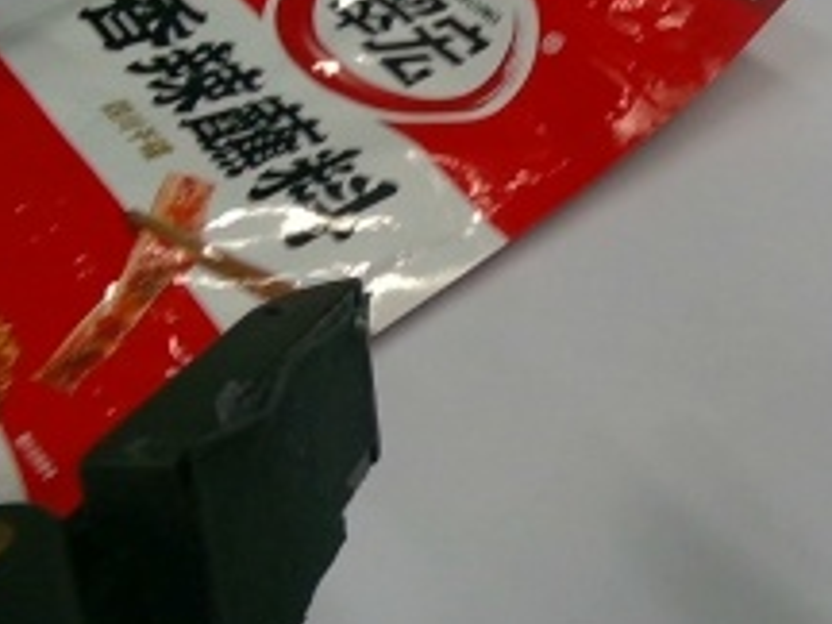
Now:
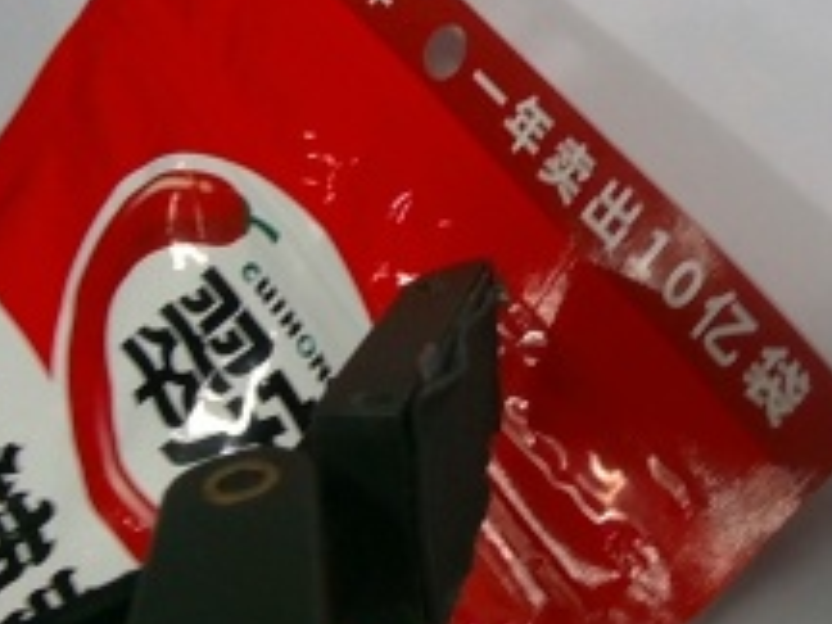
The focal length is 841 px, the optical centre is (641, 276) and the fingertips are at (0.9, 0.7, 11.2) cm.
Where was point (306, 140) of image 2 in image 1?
out of view
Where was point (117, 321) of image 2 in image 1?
out of view
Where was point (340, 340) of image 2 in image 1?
[502, 0]
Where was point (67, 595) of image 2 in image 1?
[275, 105]
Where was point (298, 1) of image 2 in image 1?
out of view
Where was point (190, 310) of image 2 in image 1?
out of view
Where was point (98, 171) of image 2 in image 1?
out of view
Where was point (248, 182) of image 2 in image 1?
out of view
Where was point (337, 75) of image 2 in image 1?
out of view
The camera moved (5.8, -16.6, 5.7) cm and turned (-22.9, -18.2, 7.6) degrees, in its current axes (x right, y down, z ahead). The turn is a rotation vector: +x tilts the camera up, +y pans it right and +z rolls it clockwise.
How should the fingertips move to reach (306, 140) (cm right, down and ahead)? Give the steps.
Match in image 1: out of view, so can't triangulate
Estimated depth ≈ 13.1 cm
Right of the camera = (x − centre x) × depth ÷ focal length = (306 − 641) × 13.1 ÷ 841 = -5.2 cm
Down from the camera = (y − centre y) × depth ÷ focal length = (140 − 276) × 13.1 ÷ 841 = -2.1 cm
Offset = (right, down, depth) − fingertips = (-5.2, -2.1, 13.1) − (0.9, 0.7, 11.2) = (-6.1, -2.8, 1.9) cm
If I closed now, would that point be between the fingertips? no
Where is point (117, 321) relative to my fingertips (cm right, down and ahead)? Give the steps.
Match in image 1: out of view, so can't triangulate
Estimated depth ≈ 14.4 cm
Right of the camera = (x − centre x) × depth ÷ focal length = (117 − 641) × 14.4 ÷ 841 = -9.0 cm
Down from the camera = (y − centre y) × depth ÷ focal length = (321 − 276) × 14.4 ÷ 841 = 0.8 cm
Offset = (right, down, depth) − fingertips = (-9.0, 0.8, 14.4) − (0.9, 0.7, 11.2) = (-9.9, 0.1, 3.2) cm
If I closed now, would that point be between the fingertips? no
